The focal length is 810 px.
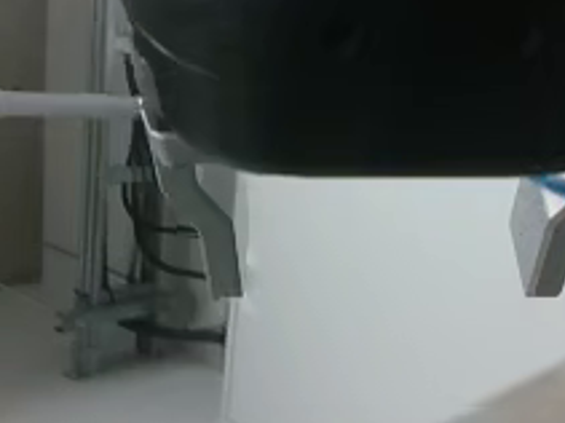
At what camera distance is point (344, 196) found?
1529mm

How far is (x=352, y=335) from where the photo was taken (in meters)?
1.54

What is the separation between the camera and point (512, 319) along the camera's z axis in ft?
4.30

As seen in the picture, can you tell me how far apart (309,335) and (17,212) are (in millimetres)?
1311

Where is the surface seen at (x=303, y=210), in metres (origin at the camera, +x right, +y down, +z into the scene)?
(0.042, -0.003, 1.602)

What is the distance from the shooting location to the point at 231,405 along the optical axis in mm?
1786

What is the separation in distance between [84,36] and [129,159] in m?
0.60

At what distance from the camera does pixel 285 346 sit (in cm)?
166.6

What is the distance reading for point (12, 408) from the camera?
5.946 feet

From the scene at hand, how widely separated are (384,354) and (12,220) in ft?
4.89

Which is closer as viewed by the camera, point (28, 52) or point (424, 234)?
point (424, 234)

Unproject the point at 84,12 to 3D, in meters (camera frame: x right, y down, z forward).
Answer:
(-0.573, -0.578, 2.422)

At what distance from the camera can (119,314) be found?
6.633 feet

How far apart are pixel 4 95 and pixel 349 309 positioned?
2.613 ft

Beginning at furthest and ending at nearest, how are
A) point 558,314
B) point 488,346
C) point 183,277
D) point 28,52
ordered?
1. point 28,52
2. point 183,277
3. point 488,346
4. point 558,314

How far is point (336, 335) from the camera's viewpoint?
5.153 feet

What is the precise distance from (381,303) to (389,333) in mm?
56

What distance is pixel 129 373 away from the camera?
2043mm

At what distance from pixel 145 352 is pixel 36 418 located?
0.45 m

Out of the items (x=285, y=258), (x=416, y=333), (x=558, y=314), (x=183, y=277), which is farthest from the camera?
(x=183, y=277)

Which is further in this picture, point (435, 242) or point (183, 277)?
point (183, 277)

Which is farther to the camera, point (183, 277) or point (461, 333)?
point (183, 277)

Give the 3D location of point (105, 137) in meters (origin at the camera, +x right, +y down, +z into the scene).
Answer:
(-0.412, -0.172, 1.938)
